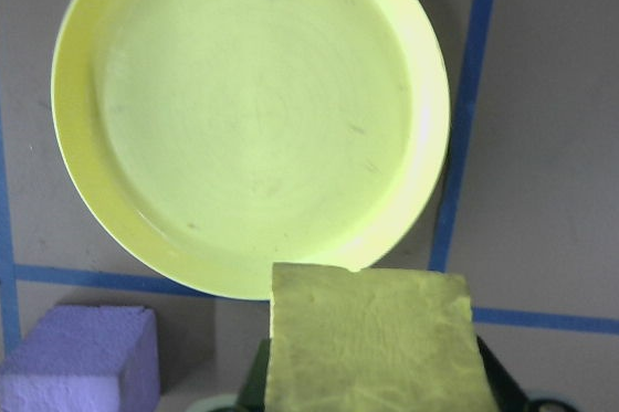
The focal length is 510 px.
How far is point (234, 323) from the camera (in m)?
0.294
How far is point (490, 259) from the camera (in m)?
0.284
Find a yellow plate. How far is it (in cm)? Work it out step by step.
Position in the image: (251, 96)
Opposite edges: (52, 104), (449, 104)
Span in pixels = 449 − 52 = 397 px
Physical span ≈ 18.4 cm
Distance from the camera = focal length × physical span / span in pixels = 510 × 18.4 / 397 = 23.6 cm
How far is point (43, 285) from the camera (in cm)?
28.5
